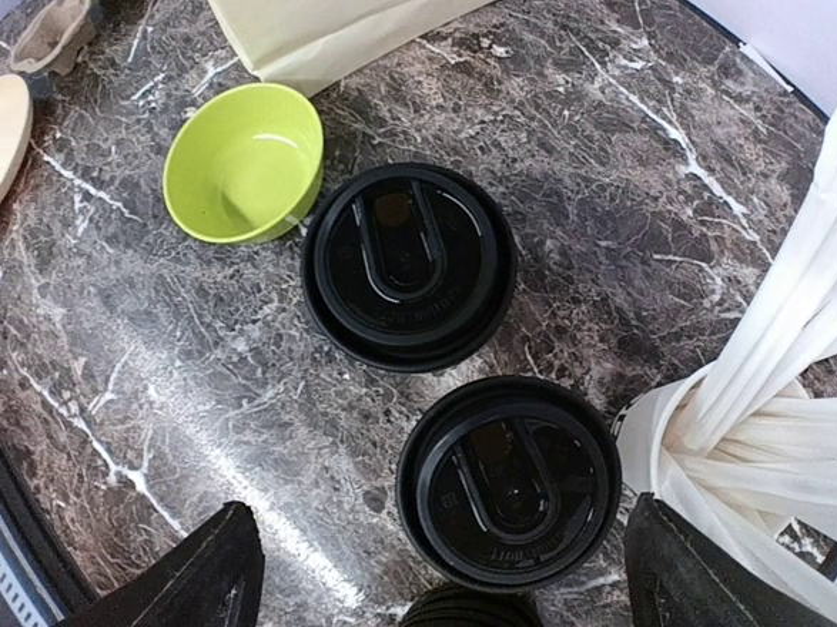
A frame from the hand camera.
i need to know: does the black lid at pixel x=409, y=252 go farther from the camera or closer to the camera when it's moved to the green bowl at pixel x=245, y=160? farther
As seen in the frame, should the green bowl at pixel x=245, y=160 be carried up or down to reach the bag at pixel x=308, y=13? up
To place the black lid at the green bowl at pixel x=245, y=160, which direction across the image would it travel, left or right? left
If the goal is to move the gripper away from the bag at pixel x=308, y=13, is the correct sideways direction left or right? right
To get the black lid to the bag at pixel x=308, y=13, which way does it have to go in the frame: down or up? up
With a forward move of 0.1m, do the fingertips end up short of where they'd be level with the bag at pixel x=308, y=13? yes
